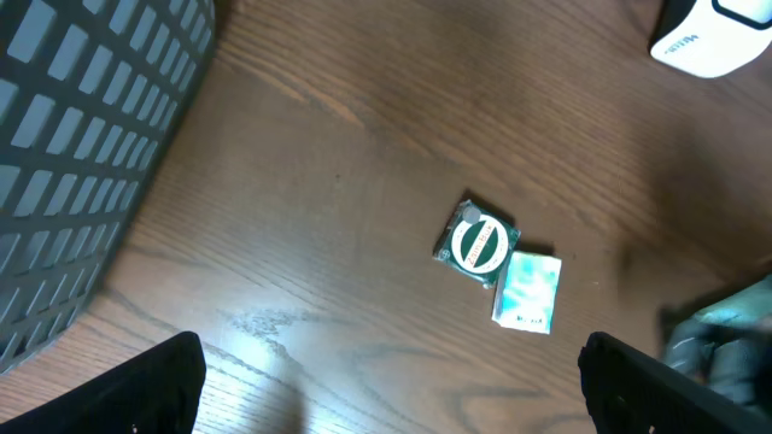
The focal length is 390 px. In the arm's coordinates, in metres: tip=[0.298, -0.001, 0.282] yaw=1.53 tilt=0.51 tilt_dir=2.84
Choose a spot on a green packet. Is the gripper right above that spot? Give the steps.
Green packet: at (475, 245)
Where the gripper would land: (345, 262)
Offset right in the image ≈ 0.123 m
Offset up in the image ≈ 0.018 m
Image right, in the arm's axes = (cos(yaw), sin(yaw)) = (cos(1.53), sin(1.53)) = (0.041, 0.999)
Image up, in the arm's axes = (-sin(yaw), cos(yaw)) = (-0.999, 0.041)
Move = offset right × image right + offset up × image up = 0.123 × (0.041, 0.999) + 0.018 × (-0.999, 0.041) = (-0.013, 0.124) m
Goal = tip + move = (0.298, -0.001) + (-0.013, 0.124) = (0.285, 0.123) m
Distance to move = √((-0.013)² + 0.124²) = 0.125 m
Lined up (within 0.02 m)? 0.125 ≥ 0.02, so no
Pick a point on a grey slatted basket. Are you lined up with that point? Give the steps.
Grey slatted basket: at (105, 59)
Where the gripper would land: (345, 262)
Offset right in the image ≈ -0.137 m
Offset up in the image ≈ 0.123 m
Image right, in the arm's axes = (cos(yaw), sin(yaw)) = (cos(1.53), sin(1.53)) = (0.041, 0.999)
Image up, in the arm's axes = (-sin(yaw), cos(yaw)) = (-0.999, 0.041)
Move = offset right × image right + offset up × image up = -0.137 × (0.041, 0.999) + 0.123 × (-0.999, 0.041) = (-0.128, -0.132) m
Goal = tip + move = (0.298, -0.001) + (-0.128, -0.132) = (0.170, -0.133) m
Distance to move = √((-0.128)² + (-0.132)²) = 0.184 m
Lined up (within 0.02 m)? 0.184 ≥ 0.02, so no
